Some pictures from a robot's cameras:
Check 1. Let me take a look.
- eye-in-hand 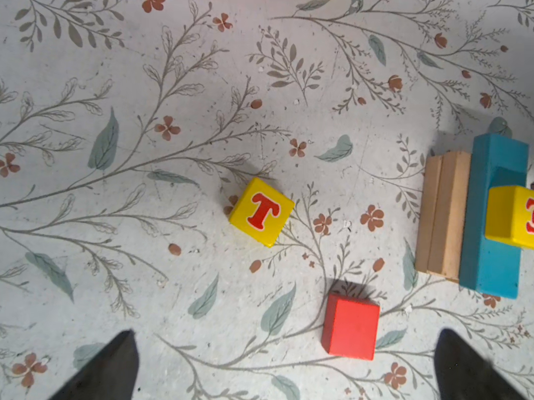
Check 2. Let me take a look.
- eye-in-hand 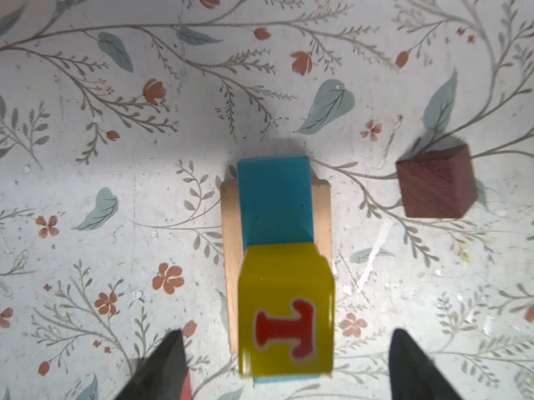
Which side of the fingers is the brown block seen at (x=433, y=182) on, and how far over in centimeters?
7.6cm right, more or less.
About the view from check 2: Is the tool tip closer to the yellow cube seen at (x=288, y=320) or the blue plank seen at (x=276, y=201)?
The yellow cube, it's closer.
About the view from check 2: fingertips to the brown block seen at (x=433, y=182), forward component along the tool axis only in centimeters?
About 8.3cm along the axis.
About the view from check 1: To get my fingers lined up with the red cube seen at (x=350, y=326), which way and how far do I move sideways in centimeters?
Roughly 4.1cm right.
